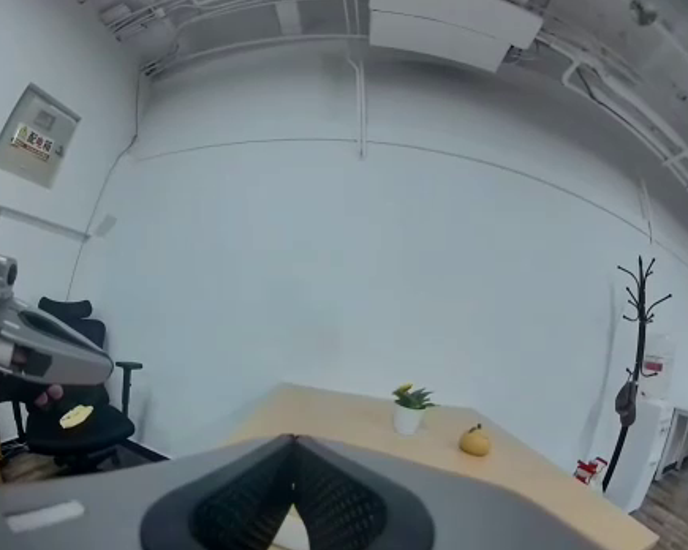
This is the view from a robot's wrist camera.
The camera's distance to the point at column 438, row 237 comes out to 123.4 cm.
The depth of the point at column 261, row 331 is 111.9 cm.
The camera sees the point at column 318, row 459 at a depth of 7.9 cm.
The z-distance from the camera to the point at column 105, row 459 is 53.8 cm.
